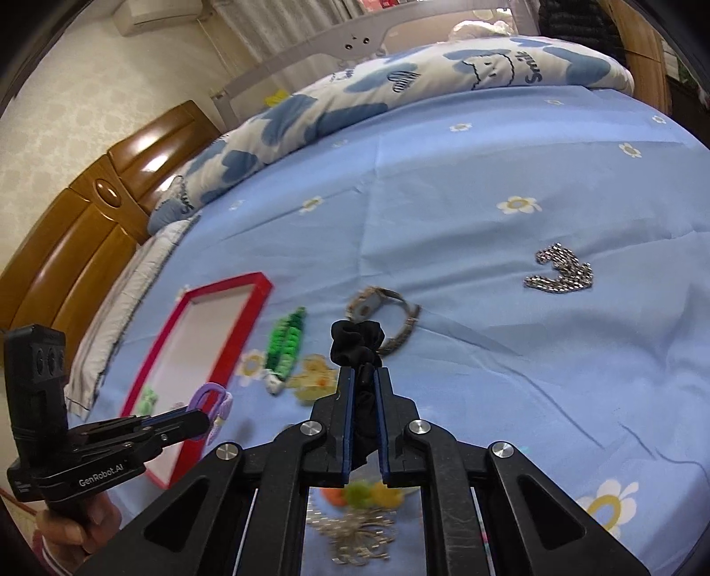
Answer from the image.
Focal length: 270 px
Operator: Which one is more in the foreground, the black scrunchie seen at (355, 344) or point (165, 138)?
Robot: black scrunchie seen at (355, 344)
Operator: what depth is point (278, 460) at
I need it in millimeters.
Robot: 60
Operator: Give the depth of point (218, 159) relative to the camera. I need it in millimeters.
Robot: 788
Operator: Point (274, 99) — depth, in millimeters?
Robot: 1238
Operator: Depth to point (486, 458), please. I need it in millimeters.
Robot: 64
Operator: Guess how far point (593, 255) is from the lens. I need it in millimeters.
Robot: 182
